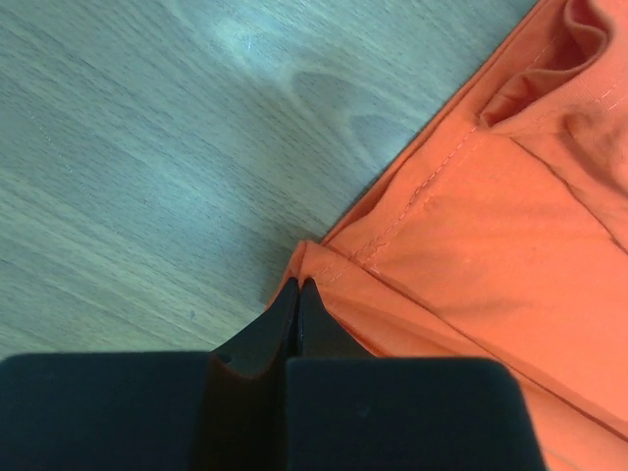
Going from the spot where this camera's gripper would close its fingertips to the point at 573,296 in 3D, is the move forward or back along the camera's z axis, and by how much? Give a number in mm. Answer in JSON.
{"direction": "forward", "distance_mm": 25}

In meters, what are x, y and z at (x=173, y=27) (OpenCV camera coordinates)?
(-0.049, -0.072, 0.129)

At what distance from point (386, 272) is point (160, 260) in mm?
95

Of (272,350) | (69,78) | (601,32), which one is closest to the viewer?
(272,350)

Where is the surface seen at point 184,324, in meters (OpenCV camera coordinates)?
(-0.059, 0.037, 0.170)

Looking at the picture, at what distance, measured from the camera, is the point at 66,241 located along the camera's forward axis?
6.05 inches

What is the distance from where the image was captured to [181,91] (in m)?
0.14

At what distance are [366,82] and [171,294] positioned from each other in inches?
4.60

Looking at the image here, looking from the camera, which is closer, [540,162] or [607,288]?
[540,162]

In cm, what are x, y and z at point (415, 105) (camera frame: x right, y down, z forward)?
(3.7, -5.0, 14.2)

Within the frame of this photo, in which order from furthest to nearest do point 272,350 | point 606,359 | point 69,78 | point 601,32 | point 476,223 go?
point 606,359 → point 476,223 → point 69,78 → point 601,32 → point 272,350

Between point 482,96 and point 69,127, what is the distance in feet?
0.50

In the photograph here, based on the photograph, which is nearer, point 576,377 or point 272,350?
point 272,350

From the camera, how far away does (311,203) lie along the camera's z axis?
6.05 inches

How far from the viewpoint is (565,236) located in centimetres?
16.3

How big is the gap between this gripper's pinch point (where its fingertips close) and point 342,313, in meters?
0.03

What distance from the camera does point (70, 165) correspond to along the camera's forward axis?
143 millimetres

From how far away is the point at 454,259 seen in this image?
16.4 centimetres

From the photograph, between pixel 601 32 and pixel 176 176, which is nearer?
pixel 601 32

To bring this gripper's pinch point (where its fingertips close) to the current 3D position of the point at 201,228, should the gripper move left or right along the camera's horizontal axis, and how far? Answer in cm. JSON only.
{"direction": "left", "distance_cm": 4.1}

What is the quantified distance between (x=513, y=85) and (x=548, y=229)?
0.07 m

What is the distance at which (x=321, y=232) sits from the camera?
0.16 meters

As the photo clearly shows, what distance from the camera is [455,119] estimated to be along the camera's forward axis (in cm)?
14.3

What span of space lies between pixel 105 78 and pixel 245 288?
95 millimetres

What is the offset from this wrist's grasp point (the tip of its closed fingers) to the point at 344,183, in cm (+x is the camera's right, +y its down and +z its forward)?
(1.7, -3.9, 0.2)

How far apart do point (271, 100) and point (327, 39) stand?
0.03 m

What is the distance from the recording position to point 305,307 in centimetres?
11.0
